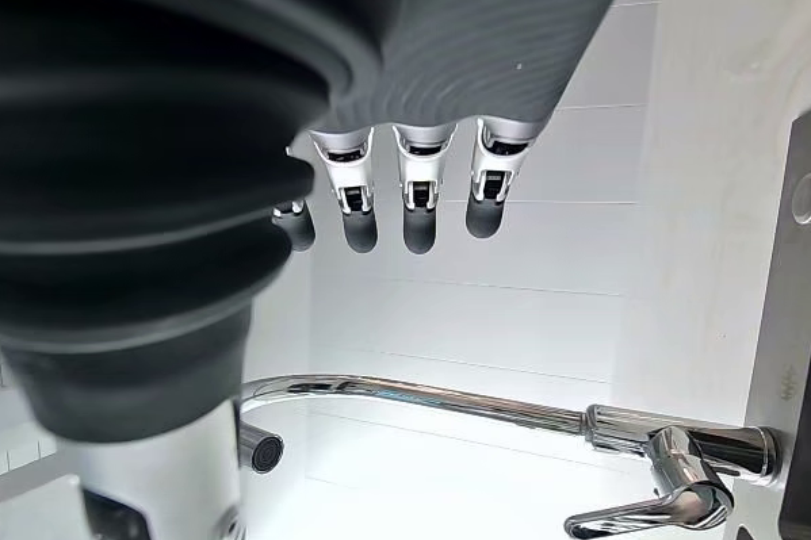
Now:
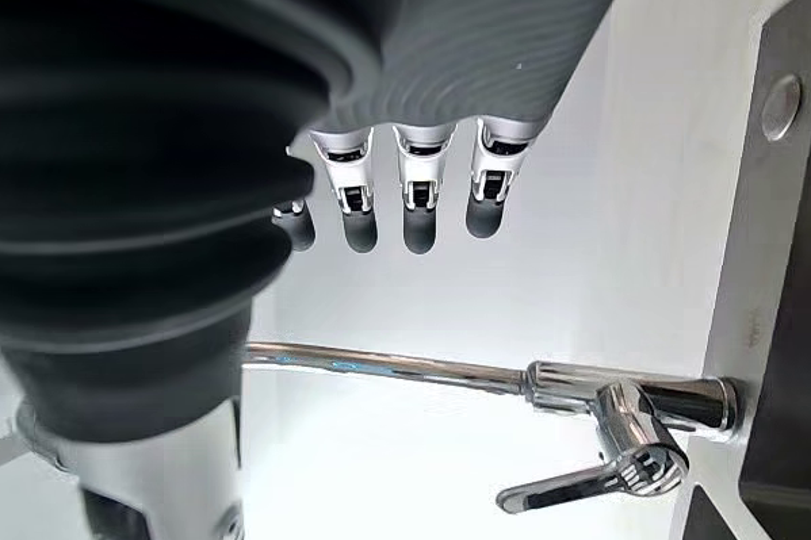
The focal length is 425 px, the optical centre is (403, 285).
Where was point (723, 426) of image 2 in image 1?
[764, 472]
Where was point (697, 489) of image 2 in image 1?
[742, 529]
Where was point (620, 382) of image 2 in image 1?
[671, 427]
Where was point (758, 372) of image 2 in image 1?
[793, 424]
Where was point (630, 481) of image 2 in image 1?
[681, 513]
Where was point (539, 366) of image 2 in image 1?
[596, 409]
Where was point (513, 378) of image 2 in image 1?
[573, 418]
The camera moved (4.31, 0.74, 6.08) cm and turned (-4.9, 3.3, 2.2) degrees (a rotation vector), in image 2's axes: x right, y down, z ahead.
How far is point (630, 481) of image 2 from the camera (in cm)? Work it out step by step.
In image 1: (681, 513)
Lens distortion: small
Corrected for the turn = (681, 513) rotated by (4.9, -3.3, -2.2) degrees = (645, 452)
Parallax in y = 452 − 481 = -29 px
Pixels from centre = 452 − 285 = 167 px
Depth = (focal length × move down − pixels from centre × move ahead) ÷ parallax = (425 × 0.74 − 167 × 6.08) ÷ (-29) = (314.5 − 1015.36) ÷ (-29) = -700.86 ÷ (-29) = 24.2 cm
